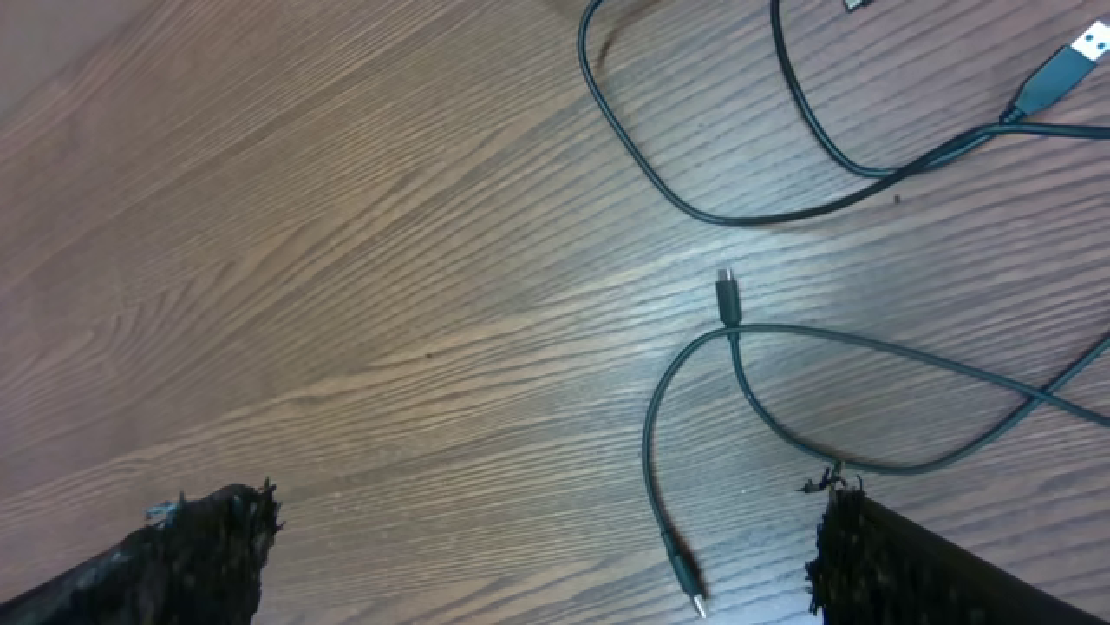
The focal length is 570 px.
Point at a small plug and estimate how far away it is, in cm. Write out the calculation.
Pixel: (725, 280)
Edges: (724, 270), (732, 326)
Size in pixels = sqrt((732 - 724)^2 + (326 - 270)^2) = 57 px
Physical size ≈ 3.2 cm
Depth = focal length * physical size / size in pixels = 570 * 3.2 / 57 = 32.0 cm
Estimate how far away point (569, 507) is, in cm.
35.4
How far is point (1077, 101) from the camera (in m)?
0.269
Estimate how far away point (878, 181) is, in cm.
28.7
